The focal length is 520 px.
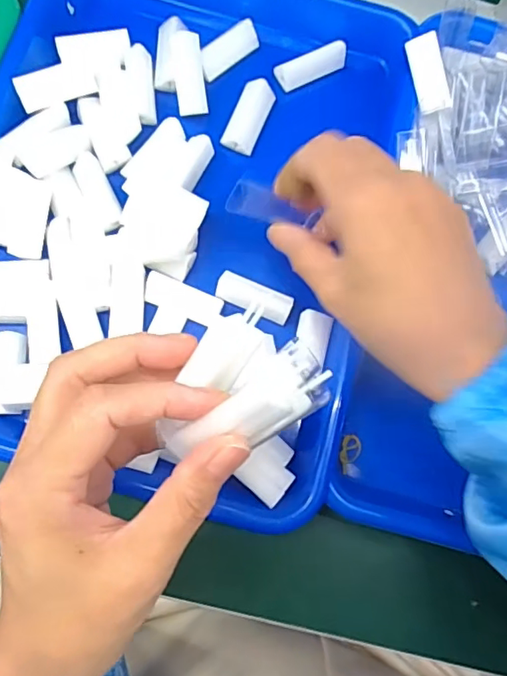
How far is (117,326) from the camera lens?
0.300 meters

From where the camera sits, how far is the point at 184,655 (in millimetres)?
365

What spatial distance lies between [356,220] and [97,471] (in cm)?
16.2

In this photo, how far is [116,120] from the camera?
1.054 ft

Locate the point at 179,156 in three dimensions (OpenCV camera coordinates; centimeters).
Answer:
(-4.5, -11.0, 31.8)

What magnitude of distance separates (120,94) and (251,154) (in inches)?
3.46

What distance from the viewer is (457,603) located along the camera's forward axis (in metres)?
0.301

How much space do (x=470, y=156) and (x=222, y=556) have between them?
280 millimetres

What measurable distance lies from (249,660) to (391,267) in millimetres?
286

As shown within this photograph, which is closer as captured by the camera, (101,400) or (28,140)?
(101,400)

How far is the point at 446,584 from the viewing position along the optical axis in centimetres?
30.4

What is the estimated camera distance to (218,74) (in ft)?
1.130

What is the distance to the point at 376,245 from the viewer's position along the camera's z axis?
8.86 inches

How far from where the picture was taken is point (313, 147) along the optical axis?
0.250 m

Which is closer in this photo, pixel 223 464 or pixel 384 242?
pixel 223 464

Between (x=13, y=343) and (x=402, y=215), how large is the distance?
219mm

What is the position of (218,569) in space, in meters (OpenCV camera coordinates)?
(-0.019, 0.128, 0.288)

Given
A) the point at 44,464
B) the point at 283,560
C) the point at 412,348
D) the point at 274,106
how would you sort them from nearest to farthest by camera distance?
the point at 44,464
the point at 412,348
the point at 283,560
the point at 274,106

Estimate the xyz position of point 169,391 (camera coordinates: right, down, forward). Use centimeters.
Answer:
(-3.1, 2.0, 19.3)

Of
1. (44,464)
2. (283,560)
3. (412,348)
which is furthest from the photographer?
(283,560)

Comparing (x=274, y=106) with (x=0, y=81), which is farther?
(x=274, y=106)

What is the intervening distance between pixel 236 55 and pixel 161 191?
0.379 feet

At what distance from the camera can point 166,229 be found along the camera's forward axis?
308 millimetres
